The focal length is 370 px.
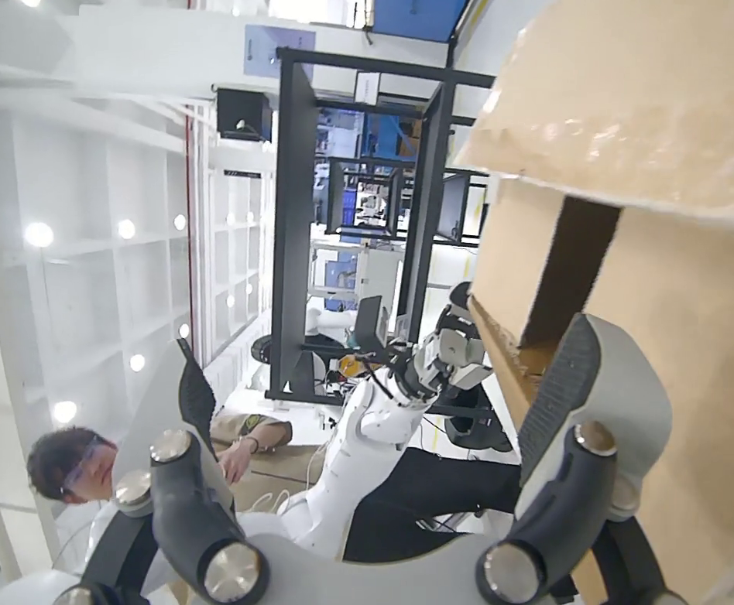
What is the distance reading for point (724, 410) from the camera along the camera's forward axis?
0.098 meters

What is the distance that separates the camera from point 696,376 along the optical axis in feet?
0.359

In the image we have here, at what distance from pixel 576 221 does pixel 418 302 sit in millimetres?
616

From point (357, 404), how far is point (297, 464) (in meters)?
0.630

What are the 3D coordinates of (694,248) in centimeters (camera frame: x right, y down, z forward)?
(11.2, -1.8, 11.8)

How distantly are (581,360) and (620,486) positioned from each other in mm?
27

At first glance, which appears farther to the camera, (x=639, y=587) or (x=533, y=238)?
(x=533, y=238)

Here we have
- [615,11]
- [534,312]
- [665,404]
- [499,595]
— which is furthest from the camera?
[534,312]

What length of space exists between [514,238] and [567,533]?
0.910ft

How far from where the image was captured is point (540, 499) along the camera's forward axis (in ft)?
0.211

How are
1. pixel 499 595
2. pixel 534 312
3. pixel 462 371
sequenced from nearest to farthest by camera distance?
1. pixel 499 595
2. pixel 534 312
3. pixel 462 371

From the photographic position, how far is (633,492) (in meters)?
0.072

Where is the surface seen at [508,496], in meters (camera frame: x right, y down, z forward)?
(0.371, 0.522, 0.971)

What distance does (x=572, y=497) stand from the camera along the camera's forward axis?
0.203 ft

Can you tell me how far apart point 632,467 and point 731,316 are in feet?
0.222

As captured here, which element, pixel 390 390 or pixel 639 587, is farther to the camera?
pixel 390 390

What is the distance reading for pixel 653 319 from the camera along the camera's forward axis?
0.433ft

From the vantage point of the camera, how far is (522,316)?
0.905ft

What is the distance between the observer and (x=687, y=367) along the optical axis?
11.4cm

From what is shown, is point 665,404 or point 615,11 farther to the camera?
point 615,11

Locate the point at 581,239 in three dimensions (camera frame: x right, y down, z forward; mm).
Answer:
(146, -42, 246)

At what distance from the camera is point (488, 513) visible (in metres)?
1.151

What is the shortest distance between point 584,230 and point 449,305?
22.7cm
